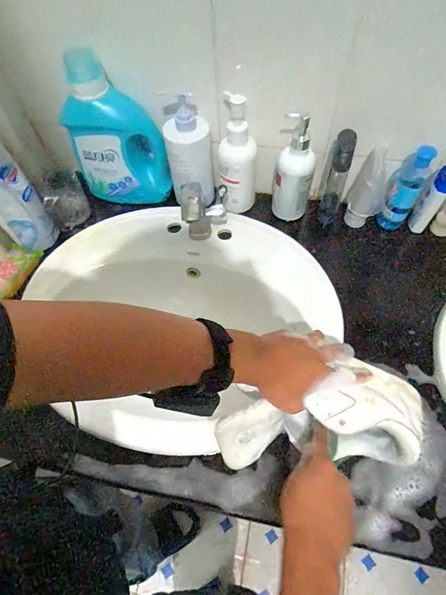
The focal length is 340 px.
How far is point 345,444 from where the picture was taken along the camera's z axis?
18.06 inches

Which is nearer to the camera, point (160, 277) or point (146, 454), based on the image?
point (146, 454)

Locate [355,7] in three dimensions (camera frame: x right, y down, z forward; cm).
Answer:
(17.4, -37.9, 44.9)

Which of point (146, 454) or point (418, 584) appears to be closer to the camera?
point (146, 454)

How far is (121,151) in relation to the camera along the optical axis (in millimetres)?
609

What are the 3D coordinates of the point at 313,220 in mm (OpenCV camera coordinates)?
(180, -153, 683)

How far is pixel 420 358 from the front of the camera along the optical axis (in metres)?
0.543

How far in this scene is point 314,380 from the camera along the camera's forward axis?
402 millimetres

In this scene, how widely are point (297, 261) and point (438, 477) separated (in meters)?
0.382

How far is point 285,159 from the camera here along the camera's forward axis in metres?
0.583

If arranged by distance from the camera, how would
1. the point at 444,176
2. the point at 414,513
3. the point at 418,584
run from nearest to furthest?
the point at 414,513
the point at 444,176
the point at 418,584

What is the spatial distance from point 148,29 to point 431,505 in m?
0.826

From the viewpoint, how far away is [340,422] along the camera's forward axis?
0.401 metres

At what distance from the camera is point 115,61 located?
62.0cm

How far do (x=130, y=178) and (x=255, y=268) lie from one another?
0.962 ft

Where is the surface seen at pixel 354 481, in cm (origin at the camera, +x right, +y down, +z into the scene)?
(17.8, 24.7, 46.2)

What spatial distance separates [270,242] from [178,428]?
0.360 m

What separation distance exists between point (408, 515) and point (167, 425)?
0.342 metres

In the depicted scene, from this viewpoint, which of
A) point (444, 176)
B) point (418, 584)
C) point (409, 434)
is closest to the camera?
point (409, 434)

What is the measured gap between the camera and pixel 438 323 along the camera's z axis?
21.85 inches

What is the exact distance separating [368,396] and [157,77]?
0.691m

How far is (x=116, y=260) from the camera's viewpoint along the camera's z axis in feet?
2.145

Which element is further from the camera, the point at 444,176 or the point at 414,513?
the point at 444,176
